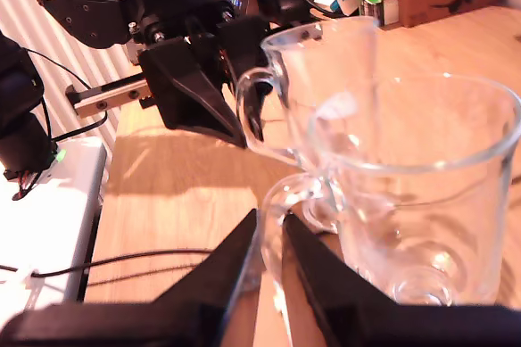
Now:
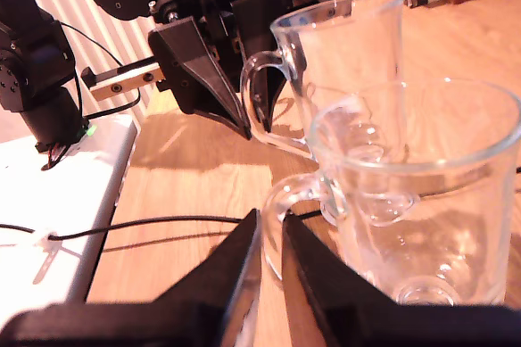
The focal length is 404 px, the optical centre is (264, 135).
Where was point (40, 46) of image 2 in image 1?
[8, 76]
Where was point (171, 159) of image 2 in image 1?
[147, 187]
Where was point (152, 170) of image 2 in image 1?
[128, 200]
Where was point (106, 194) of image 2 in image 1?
[83, 225]
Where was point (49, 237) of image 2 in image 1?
[32, 275]
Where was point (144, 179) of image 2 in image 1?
[121, 211]
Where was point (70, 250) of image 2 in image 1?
[53, 286]
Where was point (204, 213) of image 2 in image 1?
[185, 245]
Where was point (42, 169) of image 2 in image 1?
[13, 198]
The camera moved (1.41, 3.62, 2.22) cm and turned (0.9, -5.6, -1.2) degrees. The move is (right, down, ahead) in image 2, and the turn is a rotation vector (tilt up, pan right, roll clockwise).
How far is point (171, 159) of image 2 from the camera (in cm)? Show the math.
In image 1: (147, 187)
Lens distortion: small
Without the rotation = (147, 187) rotated by (-0.9, 5.6, 1.2) degrees = (187, 190)
Parallax in y = 190 - 159 = 31 px
Pixels from centre = 190 - 135 = 55 px
Depth = (focal length × move down - pixels from centre × move ahead) / parallax = (404 × 3.62 - 55 × 2.22) / 31 = (1462.48 - 122.1) / 31 = 1340.38 / 31 = 43.2 cm
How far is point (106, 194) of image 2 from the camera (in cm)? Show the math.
In image 1: (83, 225)
Lens distortion: small
Without the rotation = (83, 225) rotated by (-0.9, 5.6, 1.2) degrees = (126, 225)
Parallax in y = 225 - 194 = 31 px
Pixels from centre = 225 - 135 = 90 px
Depth = (focal length × move down - pixels from centre × move ahead) / parallax = (404 × 3.62 - 90 × 2.22) / 31 = (1462.48 - 199.8) / 31 = 1262.68 / 31 = 40.7 cm
